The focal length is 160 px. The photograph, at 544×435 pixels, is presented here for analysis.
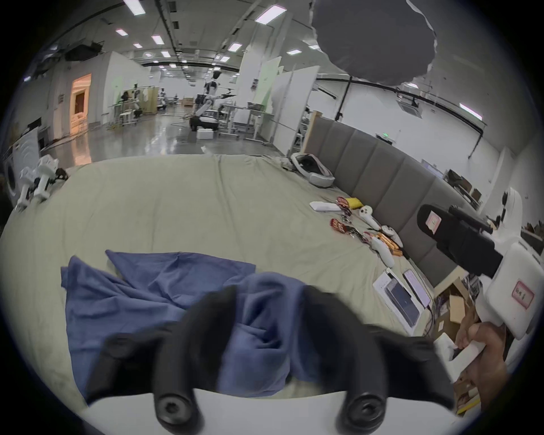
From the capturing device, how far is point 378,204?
647 mm

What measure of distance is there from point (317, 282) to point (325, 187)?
0.58 metres

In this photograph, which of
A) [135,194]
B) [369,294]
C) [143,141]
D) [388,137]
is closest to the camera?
[369,294]

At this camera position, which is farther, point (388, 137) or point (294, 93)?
point (388, 137)

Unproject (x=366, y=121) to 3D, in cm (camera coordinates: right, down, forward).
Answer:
(453.9, -464.7, 596.7)

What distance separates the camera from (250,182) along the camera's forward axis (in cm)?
62.8

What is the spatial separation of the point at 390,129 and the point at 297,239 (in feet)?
26.76

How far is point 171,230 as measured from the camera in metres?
0.34

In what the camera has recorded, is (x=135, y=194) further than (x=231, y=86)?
No

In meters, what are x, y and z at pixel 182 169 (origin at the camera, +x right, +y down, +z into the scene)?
(-0.372, -0.206, 0.586)

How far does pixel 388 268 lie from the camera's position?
17.24 inches

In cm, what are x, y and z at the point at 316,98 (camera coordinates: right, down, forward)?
(243.6, -658.6, 706.6)

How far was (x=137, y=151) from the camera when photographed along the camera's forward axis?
6.050 feet

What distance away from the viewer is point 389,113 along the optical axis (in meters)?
4.81

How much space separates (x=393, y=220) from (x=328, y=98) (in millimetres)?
9409

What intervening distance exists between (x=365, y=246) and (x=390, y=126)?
7960mm

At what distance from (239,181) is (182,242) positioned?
0.36m

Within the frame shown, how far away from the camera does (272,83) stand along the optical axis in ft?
8.88

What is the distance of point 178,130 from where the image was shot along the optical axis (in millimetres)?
3059

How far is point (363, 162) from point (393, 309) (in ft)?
2.17

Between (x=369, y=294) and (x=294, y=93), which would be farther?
(x=294, y=93)

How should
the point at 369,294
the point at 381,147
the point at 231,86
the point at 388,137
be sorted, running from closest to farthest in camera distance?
the point at 369,294 → the point at 381,147 → the point at 231,86 → the point at 388,137

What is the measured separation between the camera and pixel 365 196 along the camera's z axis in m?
0.70
